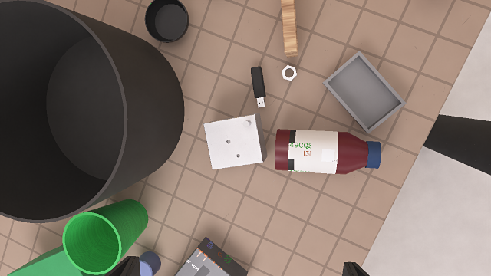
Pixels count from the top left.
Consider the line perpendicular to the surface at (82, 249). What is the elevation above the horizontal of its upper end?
around 7°
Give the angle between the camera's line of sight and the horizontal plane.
around 78°
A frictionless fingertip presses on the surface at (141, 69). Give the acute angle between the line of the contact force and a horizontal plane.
around 1°
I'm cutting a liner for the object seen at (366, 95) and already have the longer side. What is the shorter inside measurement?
around 4.5 centimeters
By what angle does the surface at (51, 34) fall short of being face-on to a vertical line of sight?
around 89°
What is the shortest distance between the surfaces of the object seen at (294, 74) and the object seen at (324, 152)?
around 5.7 centimeters
